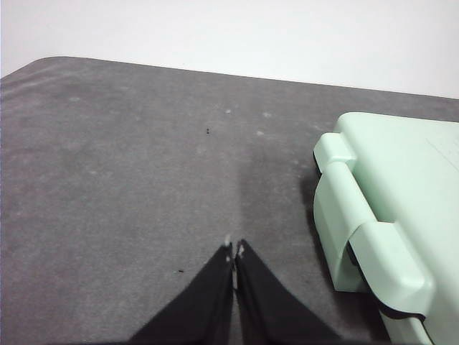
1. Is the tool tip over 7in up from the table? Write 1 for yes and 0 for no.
0
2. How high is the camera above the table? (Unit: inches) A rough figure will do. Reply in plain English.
The camera is at 8in.
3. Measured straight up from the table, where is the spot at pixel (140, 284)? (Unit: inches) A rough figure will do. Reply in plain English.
Its height is 0in.
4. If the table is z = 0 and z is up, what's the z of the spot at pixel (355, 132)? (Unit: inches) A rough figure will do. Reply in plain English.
It's 3in up.
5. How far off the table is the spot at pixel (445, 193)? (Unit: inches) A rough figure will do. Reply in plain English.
Its height is 3in.
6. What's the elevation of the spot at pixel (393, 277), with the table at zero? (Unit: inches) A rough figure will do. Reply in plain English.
Its height is 3in.
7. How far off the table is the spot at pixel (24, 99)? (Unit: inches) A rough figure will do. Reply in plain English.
Its height is 0in.
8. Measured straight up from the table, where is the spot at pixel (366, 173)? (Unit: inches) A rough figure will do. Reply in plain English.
It's 3in up.
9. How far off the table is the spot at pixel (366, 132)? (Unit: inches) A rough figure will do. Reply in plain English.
Its height is 3in.
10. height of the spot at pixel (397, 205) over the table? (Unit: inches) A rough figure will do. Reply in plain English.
Its height is 3in.
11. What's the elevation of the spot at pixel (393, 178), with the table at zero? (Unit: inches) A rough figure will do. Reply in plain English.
It's 3in up.
